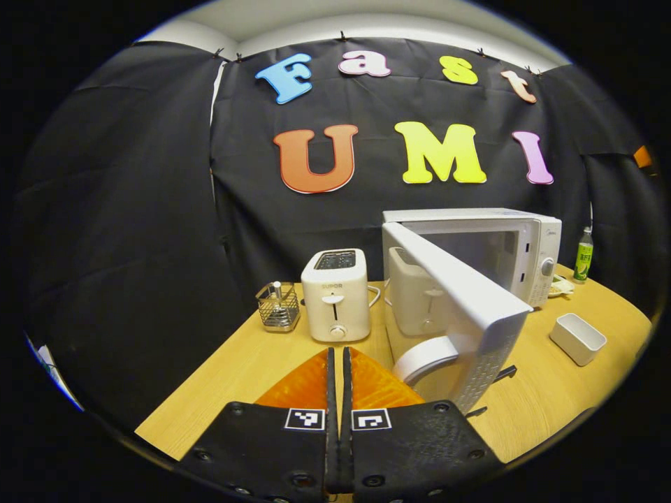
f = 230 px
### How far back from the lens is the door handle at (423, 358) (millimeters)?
112 mm

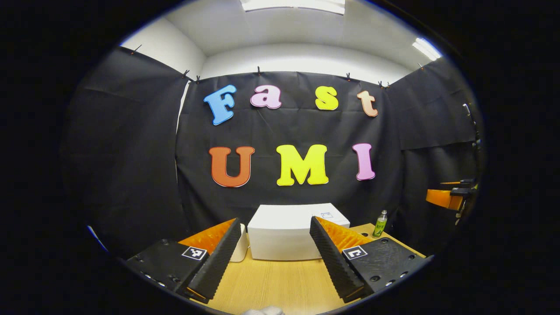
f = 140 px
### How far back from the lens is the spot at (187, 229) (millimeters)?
742 mm

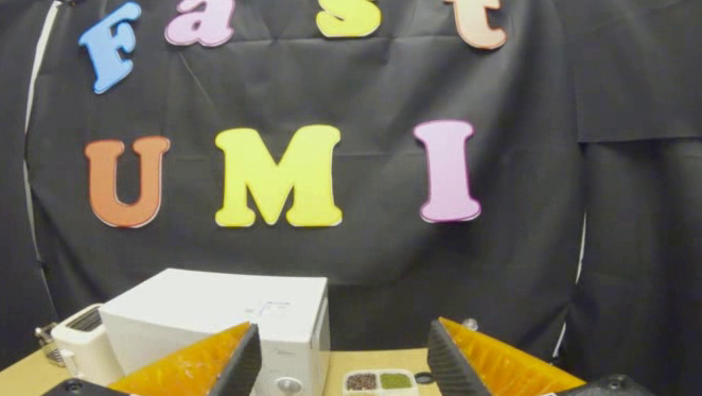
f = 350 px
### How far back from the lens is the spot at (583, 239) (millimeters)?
894 mm

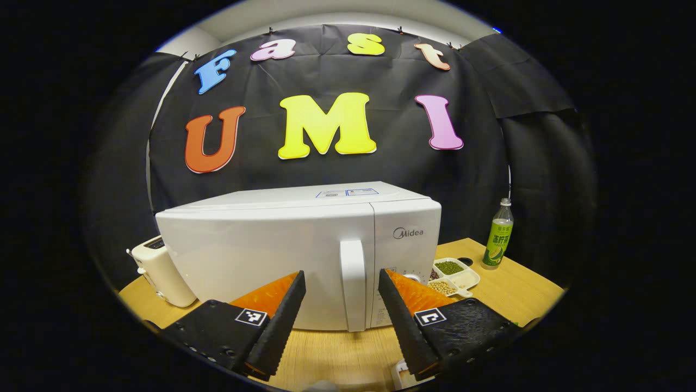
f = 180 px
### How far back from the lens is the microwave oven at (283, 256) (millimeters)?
154 mm

